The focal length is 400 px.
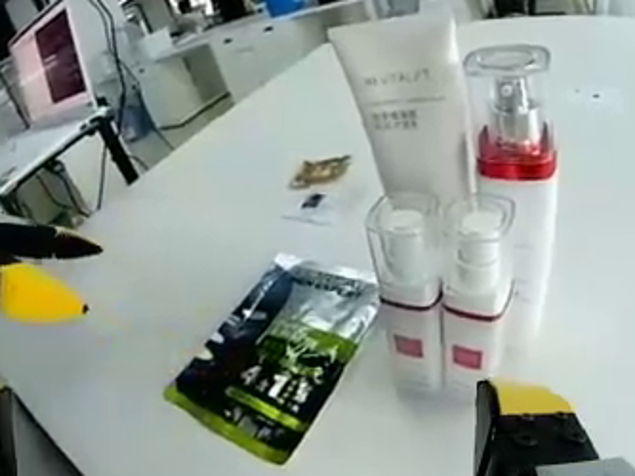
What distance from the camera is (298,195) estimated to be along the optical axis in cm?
44.6

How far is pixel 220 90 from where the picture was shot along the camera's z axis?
12.005 feet

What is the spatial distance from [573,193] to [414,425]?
0.25 metres

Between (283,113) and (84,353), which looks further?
(283,113)

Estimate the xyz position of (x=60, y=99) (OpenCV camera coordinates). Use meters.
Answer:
(-0.516, -0.282, 0.662)

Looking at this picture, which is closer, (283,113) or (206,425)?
(206,425)

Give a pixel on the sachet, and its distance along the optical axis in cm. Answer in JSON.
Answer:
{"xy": [277, 355], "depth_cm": 26.8}

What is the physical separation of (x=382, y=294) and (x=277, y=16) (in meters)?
2.91

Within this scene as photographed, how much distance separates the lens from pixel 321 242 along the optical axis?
365 millimetres

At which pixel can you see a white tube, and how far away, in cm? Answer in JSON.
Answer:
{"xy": [401, 126], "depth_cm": 18.3}

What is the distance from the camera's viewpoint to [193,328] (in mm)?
317

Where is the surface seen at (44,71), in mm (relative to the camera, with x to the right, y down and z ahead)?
(-556, -349, 644)

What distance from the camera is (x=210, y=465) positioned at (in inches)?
8.33

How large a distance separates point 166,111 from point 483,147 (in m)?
3.80

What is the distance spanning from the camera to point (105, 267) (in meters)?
0.44

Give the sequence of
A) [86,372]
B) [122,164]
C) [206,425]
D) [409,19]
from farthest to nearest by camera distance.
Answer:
[122,164] > [86,372] > [206,425] > [409,19]

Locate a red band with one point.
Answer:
(515, 164)

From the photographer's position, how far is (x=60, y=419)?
257 millimetres

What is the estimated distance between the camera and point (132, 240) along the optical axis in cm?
47.4

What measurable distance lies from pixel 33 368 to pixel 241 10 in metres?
4.38
